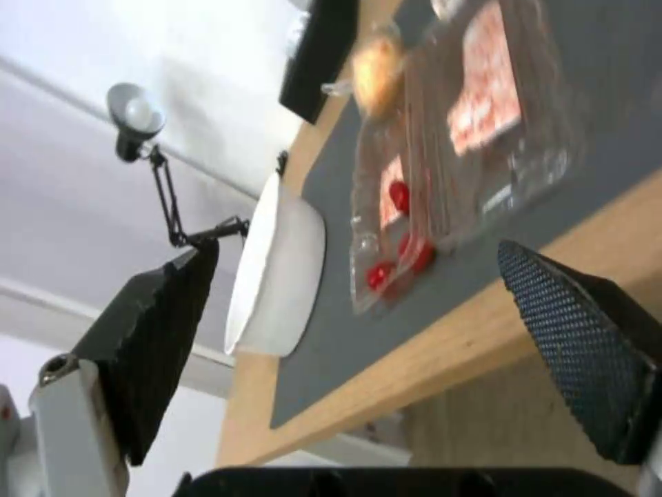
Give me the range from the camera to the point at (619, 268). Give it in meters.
0.17 m
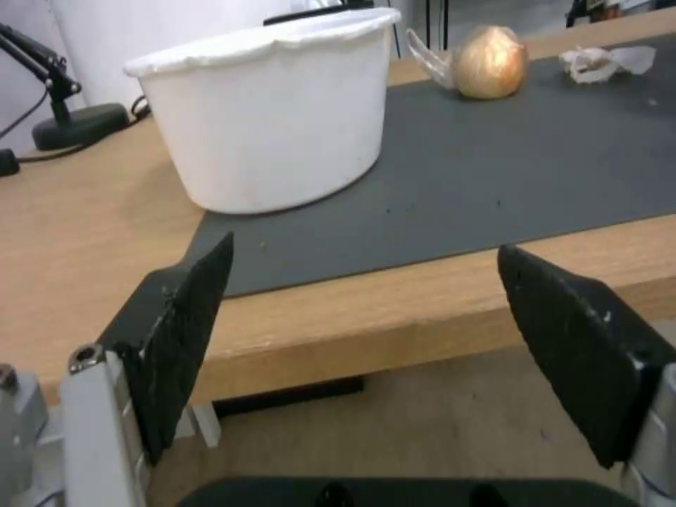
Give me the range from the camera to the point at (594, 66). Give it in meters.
0.42 m
